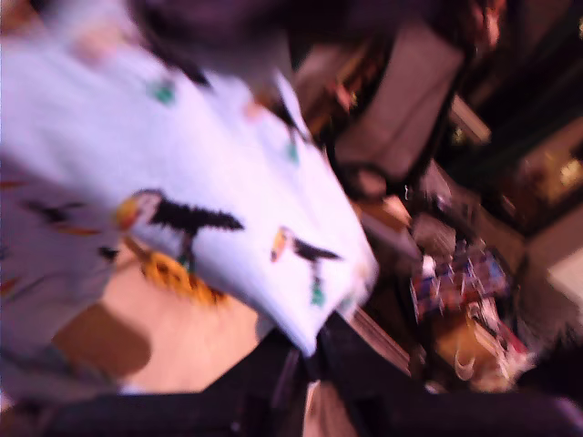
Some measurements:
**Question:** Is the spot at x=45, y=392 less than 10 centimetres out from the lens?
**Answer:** no

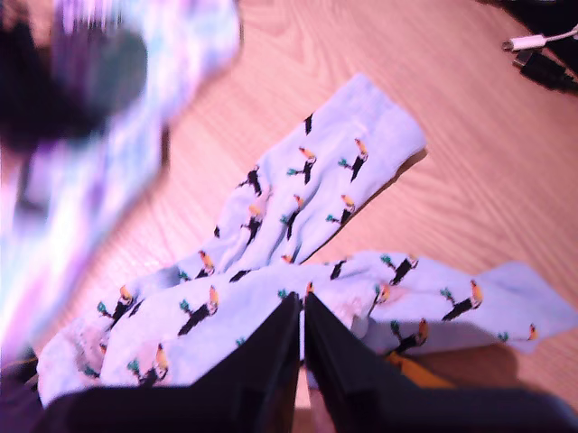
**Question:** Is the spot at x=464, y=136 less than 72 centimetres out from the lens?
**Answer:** yes

